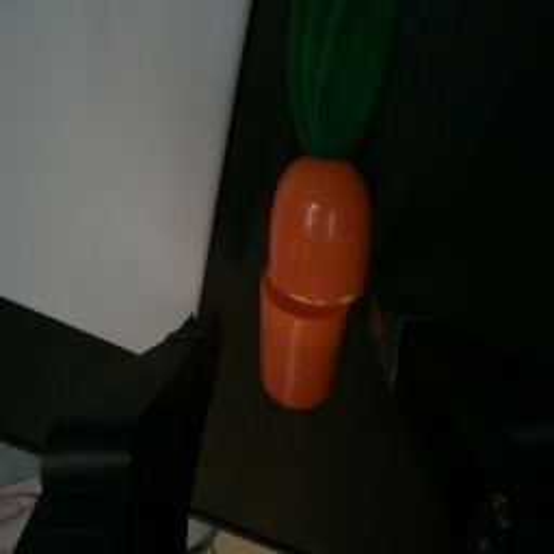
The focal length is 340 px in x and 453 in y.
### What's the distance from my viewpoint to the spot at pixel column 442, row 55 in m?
0.099

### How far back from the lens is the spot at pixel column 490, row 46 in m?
0.096

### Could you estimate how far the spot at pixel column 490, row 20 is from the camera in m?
0.094

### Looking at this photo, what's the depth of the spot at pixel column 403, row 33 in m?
0.098

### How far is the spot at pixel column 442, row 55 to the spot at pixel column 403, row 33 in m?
0.013

